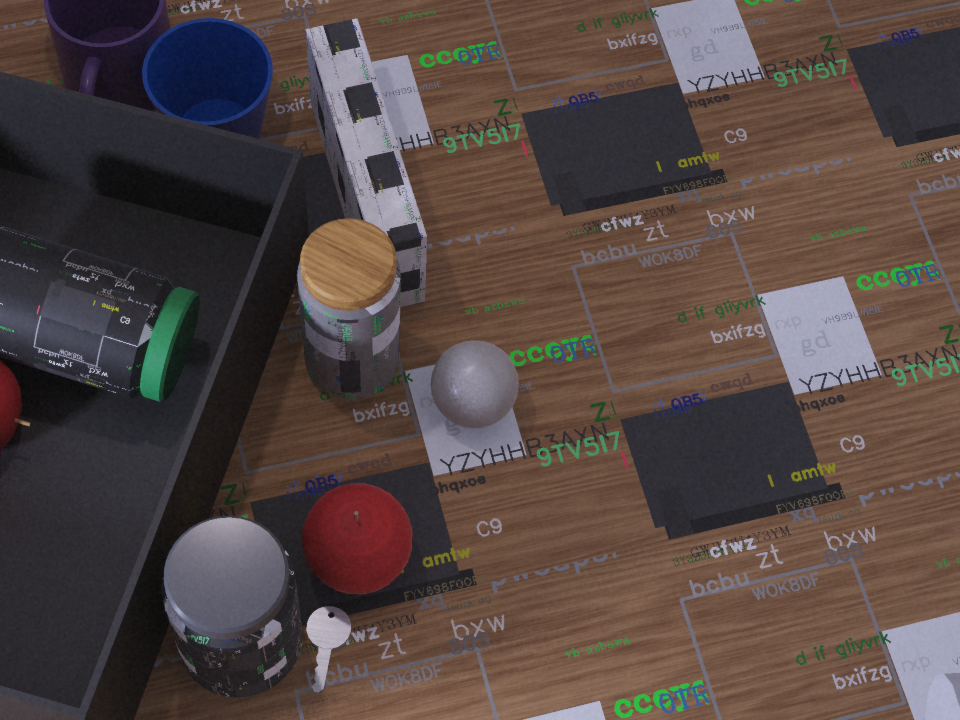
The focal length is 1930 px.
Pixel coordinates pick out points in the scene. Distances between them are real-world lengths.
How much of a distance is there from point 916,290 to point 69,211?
58.1 cm

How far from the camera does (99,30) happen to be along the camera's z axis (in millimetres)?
1385

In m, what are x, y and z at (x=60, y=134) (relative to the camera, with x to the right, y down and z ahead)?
(-0.275, -0.148, 1.268)

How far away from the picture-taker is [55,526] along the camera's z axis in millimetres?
1215

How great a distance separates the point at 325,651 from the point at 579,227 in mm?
349

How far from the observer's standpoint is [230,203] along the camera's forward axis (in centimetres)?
128.6

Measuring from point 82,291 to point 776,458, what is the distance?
17.97 inches

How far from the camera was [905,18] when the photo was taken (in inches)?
56.12

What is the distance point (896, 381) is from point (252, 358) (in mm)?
427

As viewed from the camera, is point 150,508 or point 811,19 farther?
point 811,19

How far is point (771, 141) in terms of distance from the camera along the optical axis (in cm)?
137.2

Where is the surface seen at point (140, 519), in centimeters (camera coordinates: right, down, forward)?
(-21.4, 10.1, 122.0)

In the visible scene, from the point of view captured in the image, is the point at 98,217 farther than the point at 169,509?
Yes

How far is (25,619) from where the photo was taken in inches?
46.74

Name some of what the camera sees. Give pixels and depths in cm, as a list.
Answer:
- jar (350, 308): 115.5 cm
- ball (474, 384): 121.5 cm

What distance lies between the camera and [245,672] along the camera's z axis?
3.697ft

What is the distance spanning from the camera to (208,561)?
108.6cm

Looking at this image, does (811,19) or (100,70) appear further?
(811,19)
